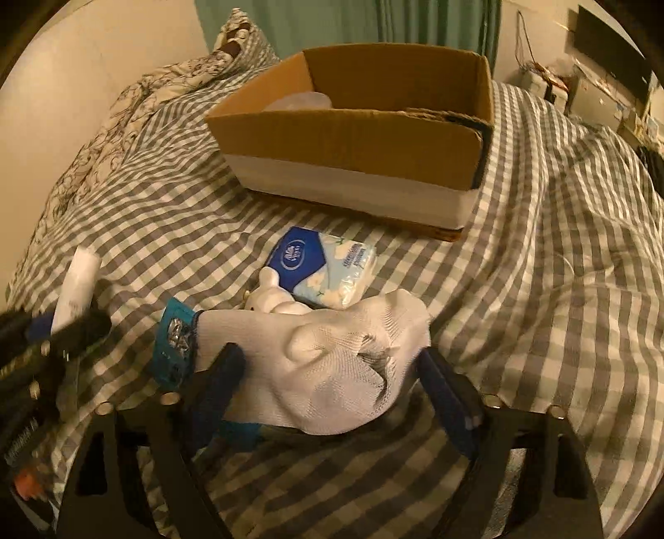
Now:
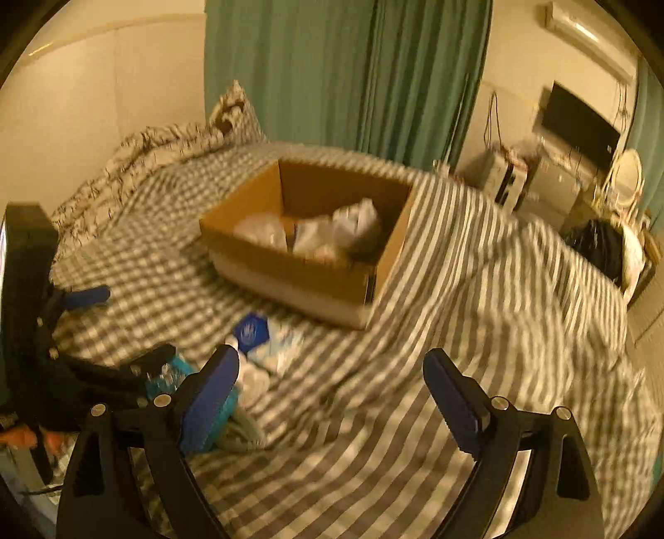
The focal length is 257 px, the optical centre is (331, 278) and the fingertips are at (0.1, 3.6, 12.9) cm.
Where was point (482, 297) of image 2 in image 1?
[587, 198]
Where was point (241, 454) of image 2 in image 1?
[300, 450]
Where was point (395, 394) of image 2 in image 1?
[531, 330]
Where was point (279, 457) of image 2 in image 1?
[361, 456]
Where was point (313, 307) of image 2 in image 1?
[388, 205]
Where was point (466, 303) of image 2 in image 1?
[572, 203]
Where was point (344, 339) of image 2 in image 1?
[436, 251]
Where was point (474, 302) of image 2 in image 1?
[582, 202]
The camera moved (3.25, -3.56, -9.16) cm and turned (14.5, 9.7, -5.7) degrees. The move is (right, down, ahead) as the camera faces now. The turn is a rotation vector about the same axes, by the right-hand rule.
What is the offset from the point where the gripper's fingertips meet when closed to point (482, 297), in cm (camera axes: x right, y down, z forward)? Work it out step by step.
Match in image 1: (587, 198)
Lens distortion: too large to triangulate
Depth: about 28.8 cm
Right of the camera: about 19.4 cm
Down from the camera: about 2.5 cm
From the fingertips = (right, down, depth) - fingertips = (19.4, 2.5, 28.8) - (0.1, 3.6, 12.9) = (19.3, -1.1, 15.9) cm
Between the fingers? no
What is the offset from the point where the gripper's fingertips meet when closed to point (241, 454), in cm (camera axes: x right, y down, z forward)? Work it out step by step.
Match in image 1: (300, 450)
Lens distortion: too large to triangulate
Depth: about 16.9 cm
Right of the camera: about -7.7 cm
Down from the camera: about 14.9 cm
From the fingertips = (right, down, depth) - fingertips = (-7.7, 14.9, 16.9) - (0.1, 3.6, 12.9) = (-7.8, 11.3, 4.0) cm
Between the fingers? no
